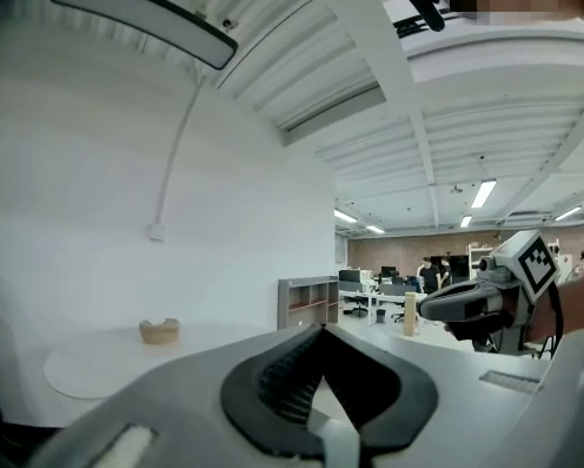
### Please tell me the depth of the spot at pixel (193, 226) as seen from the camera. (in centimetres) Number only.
118.3

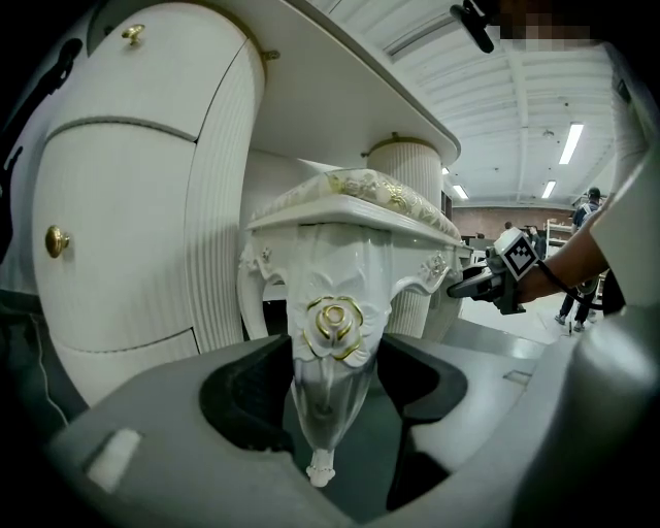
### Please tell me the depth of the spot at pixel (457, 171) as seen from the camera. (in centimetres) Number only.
290.8

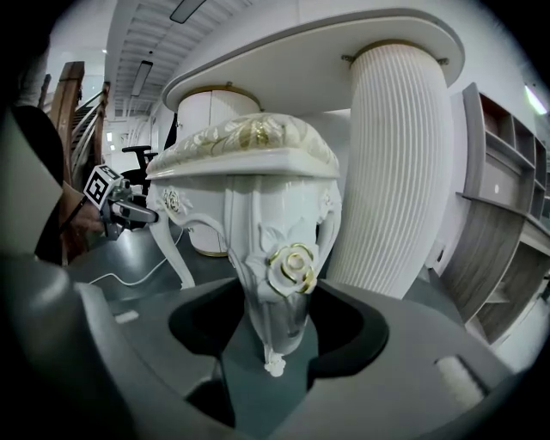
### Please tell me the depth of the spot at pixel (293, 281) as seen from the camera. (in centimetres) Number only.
7.1

